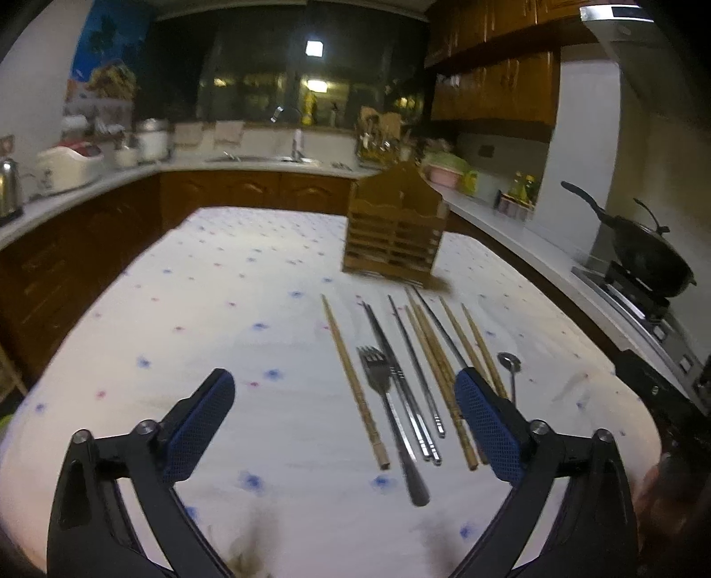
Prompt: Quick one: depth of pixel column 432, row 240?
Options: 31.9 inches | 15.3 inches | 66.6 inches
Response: 15.3 inches

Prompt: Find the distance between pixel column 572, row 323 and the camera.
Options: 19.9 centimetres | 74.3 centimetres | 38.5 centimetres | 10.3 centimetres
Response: 38.5 centimetres

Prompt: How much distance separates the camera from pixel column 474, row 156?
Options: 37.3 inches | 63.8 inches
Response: 63.8 inches

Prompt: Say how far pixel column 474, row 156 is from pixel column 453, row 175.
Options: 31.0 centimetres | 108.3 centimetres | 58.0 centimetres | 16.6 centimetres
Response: 31.0 centimetres

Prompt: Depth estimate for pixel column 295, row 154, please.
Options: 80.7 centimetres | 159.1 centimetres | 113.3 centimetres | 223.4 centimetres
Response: 159.1 centimetres

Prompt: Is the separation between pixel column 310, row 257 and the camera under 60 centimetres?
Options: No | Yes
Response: Yes

